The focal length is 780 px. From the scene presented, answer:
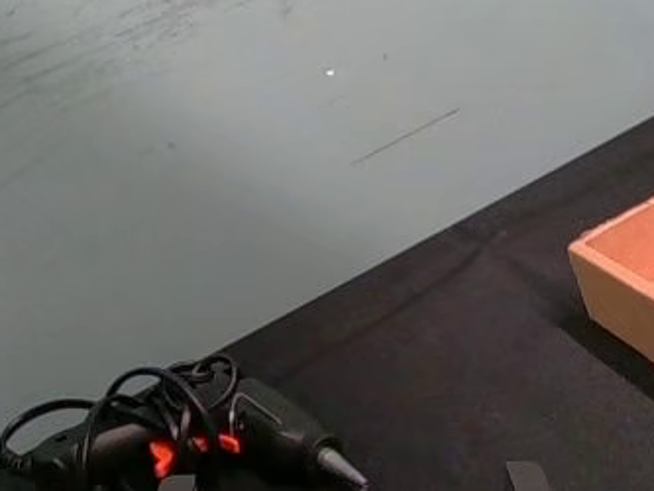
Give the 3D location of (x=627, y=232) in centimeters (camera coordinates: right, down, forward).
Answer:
(13.2, -0.6, 34.1)

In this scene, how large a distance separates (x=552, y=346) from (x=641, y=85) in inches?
21.75

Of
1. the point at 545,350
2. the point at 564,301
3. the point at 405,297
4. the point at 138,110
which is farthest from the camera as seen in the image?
the point at 138,110

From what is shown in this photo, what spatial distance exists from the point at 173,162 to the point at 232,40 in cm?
11.7

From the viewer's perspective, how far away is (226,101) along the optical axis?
0.668 m

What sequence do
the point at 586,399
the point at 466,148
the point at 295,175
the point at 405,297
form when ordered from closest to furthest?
the point at 586,399 < the point at 405,297 < the point at 295,175 < the point at 466,148

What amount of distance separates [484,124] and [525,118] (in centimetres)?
4.6

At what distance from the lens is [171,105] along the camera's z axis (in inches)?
25.76

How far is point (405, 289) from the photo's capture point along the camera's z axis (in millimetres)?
424

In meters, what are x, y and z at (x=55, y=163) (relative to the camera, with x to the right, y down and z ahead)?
(-0.227, -0.069, 0.642)

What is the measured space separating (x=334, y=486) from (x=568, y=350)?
0.116 m

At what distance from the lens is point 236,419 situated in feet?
1.128

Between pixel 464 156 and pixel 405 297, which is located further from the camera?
pixel 464 156

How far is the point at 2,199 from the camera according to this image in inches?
25.14

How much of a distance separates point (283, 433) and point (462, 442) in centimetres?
7.3

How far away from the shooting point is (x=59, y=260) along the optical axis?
0.673 m

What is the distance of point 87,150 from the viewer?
64.6 centimetres

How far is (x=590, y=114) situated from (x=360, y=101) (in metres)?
0.257

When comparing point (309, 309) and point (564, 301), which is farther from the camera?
point (309, 309)

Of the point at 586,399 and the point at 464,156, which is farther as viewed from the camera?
the point at 464,156

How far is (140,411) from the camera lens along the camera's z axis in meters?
0.342

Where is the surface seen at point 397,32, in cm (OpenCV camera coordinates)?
(6.5, -19.4, 69.4)

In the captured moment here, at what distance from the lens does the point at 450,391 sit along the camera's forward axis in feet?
1.132
